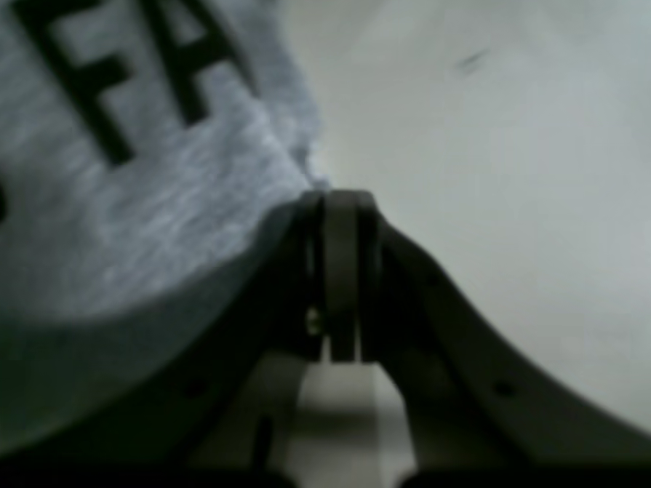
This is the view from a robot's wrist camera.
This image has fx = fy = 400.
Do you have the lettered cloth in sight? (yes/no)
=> yes
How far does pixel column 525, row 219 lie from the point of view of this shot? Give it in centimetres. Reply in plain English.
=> In camera coordinates, pixel column 525, row 219 has a depth of 9.2 cm.
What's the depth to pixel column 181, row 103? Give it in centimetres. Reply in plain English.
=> Measured from the camera, pixel column 181, row 103 is 10.4 cm away.
